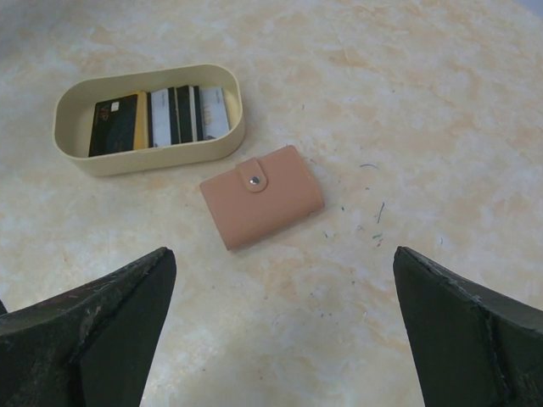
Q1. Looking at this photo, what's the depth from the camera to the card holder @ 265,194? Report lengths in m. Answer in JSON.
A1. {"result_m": 0.355}

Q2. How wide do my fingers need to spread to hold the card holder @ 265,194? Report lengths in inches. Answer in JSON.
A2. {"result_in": 4.1}

